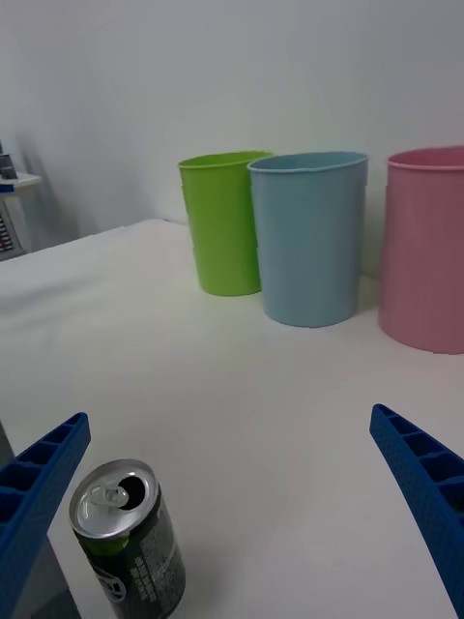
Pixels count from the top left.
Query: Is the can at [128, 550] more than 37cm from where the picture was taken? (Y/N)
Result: N
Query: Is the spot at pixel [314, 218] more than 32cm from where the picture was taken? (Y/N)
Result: Y
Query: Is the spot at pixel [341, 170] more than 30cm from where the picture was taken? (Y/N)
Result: Y
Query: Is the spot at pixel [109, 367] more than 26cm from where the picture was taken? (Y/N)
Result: Y
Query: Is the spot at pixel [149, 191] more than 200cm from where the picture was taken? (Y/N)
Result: N
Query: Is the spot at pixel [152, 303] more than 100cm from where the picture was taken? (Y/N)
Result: N
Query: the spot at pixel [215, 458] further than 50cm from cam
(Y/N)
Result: N
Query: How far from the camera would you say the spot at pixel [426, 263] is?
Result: 43.0cm
